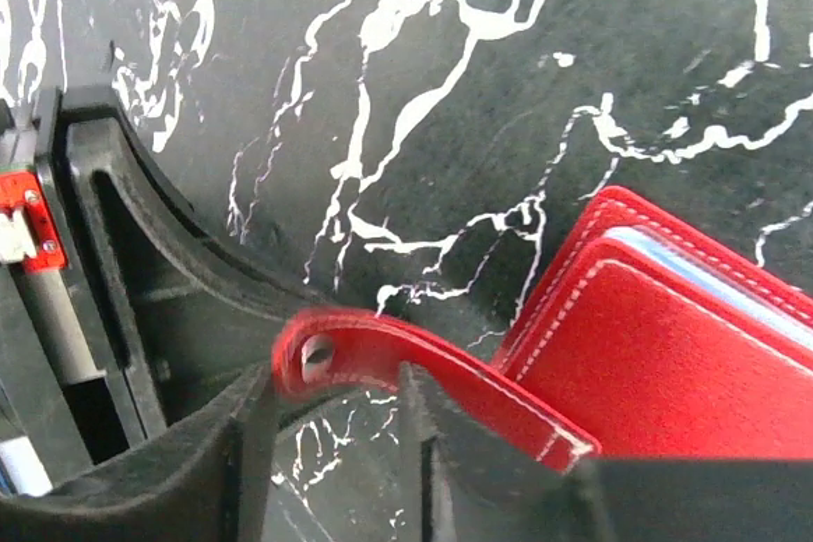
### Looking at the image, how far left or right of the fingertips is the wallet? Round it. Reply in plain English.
It's 0.07m to the right.

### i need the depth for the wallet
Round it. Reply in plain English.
Around 0.13m.

